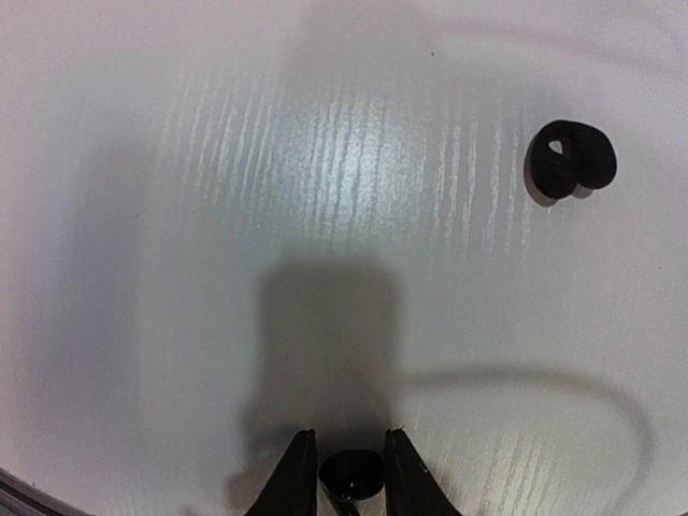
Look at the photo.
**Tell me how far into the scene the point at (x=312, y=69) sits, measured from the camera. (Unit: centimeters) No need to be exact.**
approx. 9 cm

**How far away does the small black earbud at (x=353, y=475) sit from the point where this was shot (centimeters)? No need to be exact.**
approx. 9 cm

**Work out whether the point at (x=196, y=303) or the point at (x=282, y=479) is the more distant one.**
the point at (x=196, y=303)

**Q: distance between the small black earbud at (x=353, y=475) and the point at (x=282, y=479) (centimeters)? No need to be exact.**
approx. 3 cm

